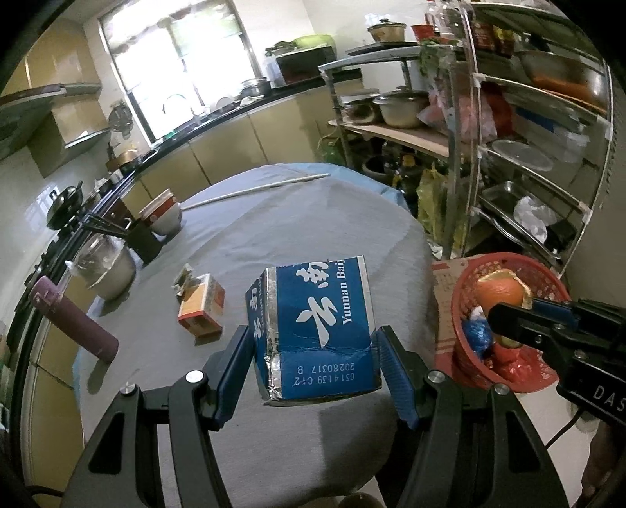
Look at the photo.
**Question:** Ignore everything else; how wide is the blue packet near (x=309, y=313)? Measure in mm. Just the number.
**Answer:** 59

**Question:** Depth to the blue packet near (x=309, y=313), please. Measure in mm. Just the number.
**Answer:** 112

